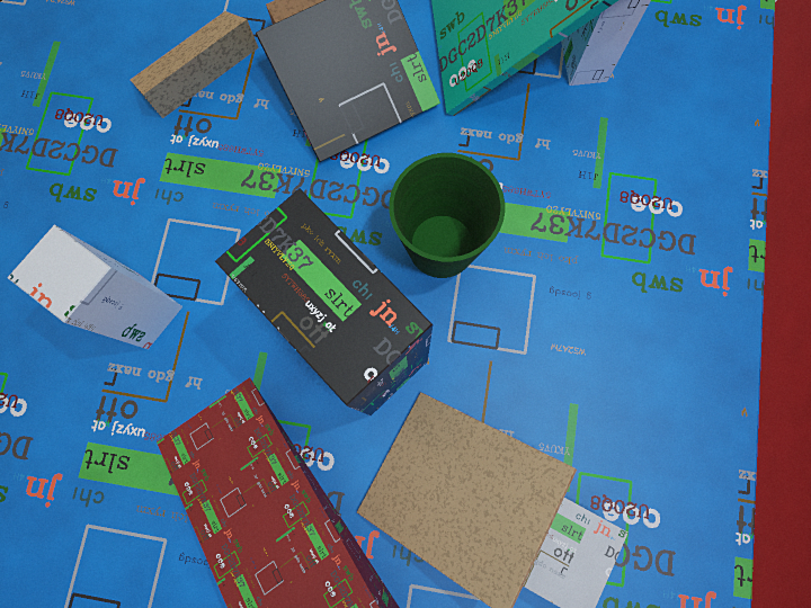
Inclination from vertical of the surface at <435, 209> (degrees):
8 deg
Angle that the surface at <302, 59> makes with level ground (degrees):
29 deg
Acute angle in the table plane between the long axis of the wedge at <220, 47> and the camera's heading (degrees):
54 deg
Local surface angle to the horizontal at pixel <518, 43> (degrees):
51 deg
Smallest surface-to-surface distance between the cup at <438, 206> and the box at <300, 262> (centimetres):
3.4 centimeters
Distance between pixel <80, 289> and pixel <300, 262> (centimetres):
14.5 centimeters
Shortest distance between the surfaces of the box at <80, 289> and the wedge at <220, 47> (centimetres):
13.4 centimeters
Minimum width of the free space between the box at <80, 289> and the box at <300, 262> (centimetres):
7.8 centimeters
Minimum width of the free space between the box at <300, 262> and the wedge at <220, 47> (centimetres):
19.7 centimeters
